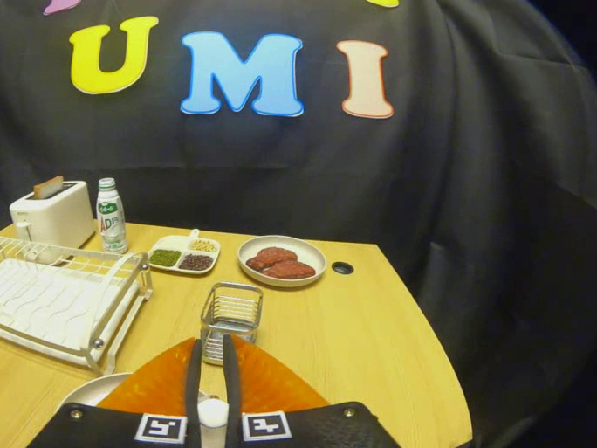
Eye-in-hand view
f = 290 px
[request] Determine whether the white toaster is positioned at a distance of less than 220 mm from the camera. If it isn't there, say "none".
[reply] No.
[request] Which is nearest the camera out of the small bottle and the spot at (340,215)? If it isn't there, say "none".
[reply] The small bottle.
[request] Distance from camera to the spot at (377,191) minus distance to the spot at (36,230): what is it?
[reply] About 510 mm.
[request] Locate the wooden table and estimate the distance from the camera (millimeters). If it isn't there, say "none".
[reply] (348,354), 407 mm
